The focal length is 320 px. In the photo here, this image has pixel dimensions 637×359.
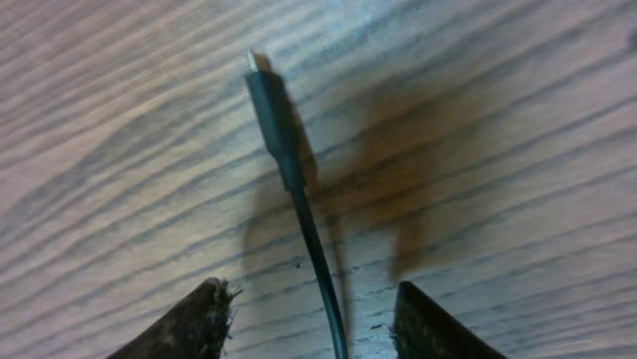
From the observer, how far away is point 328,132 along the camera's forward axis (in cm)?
10.1

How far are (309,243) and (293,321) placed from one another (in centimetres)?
3.5

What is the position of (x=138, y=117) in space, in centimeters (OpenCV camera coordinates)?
(-6.1, -2.1, 11.0)

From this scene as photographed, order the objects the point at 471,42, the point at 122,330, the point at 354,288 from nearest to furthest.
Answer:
the point at 471,42
the point at 354,288
the point at 122,330

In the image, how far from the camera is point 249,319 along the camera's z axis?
0.399 ft

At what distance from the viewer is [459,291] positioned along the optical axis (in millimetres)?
106

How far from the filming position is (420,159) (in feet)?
0.323

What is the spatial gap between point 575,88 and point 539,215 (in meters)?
0.037

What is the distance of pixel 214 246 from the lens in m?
0.117

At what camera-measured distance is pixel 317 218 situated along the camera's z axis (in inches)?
4.26

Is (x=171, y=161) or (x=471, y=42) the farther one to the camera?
(x=171, y=161)

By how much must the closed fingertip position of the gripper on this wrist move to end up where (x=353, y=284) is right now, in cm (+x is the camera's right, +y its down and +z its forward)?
(1.3, 0.2, 1.7)

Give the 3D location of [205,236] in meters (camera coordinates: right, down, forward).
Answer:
(-0.040, 0.021, 0.117)

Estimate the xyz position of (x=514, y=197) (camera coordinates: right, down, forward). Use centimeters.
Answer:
(6.0, 0.6, 9.7)

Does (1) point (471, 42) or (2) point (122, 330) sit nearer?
(1) point (471, 42)

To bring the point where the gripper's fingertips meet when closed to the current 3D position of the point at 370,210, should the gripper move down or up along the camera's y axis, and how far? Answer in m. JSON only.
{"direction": "up", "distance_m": 0.024}

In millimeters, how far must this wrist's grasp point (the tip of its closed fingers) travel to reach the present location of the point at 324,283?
14

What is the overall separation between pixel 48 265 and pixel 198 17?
0.118m

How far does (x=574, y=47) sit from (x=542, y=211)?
0.046 meters

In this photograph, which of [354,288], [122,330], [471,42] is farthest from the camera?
[122,330]

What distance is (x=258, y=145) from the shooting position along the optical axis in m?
0.106

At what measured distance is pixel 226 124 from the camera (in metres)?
0.106

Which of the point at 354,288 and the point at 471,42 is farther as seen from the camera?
the point at 354,288

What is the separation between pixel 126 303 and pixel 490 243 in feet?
0.452

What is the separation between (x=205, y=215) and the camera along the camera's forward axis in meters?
0.115

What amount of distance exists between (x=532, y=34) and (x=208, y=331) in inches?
4.46

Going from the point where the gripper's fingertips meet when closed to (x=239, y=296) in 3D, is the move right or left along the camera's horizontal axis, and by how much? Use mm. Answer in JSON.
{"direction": "left", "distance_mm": 28}
